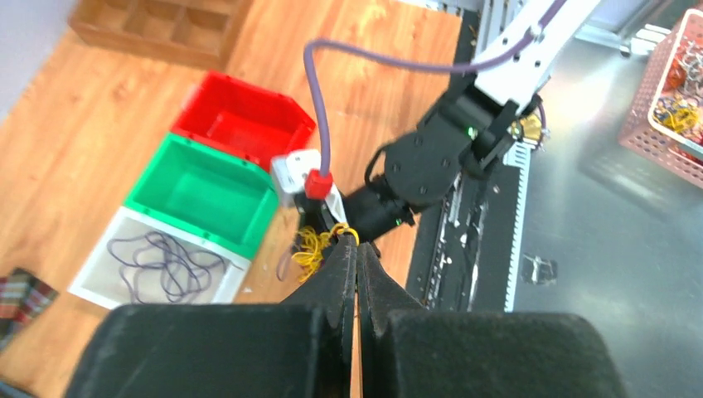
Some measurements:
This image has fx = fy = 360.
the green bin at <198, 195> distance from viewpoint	22 inches.
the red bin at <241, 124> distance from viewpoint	24 inches.
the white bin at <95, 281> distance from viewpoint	18 inches.
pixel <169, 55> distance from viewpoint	25 inches.
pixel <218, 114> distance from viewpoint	24 inches.
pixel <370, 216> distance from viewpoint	14 inches.
